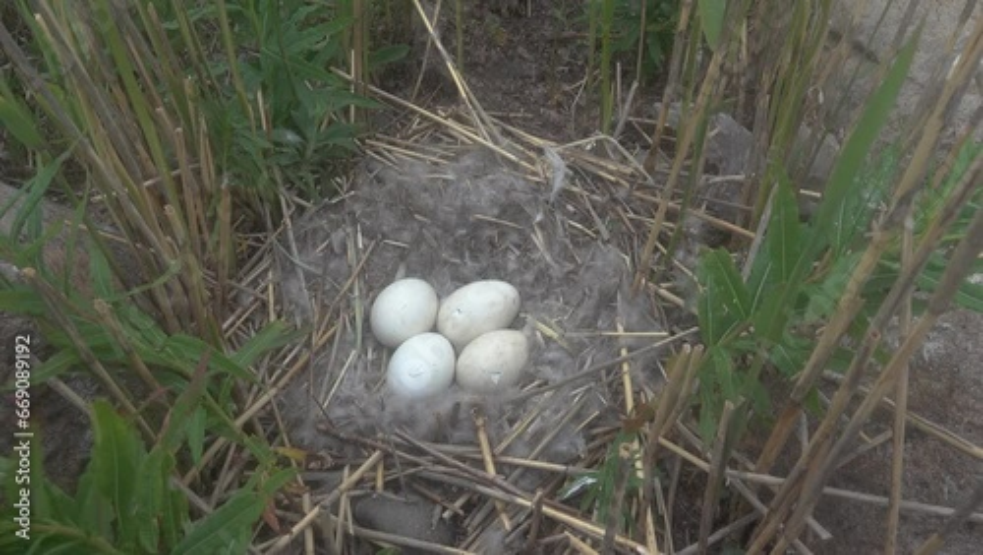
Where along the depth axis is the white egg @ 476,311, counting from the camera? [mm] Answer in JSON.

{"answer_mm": 1504}

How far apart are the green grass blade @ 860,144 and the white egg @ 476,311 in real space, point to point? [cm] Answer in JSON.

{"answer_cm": 54}

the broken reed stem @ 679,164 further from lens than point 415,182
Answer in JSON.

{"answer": false}

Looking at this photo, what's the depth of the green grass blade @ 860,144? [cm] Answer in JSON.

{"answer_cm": 105}

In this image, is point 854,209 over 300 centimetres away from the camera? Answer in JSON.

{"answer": false}

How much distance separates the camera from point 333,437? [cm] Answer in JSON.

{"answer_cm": 144}

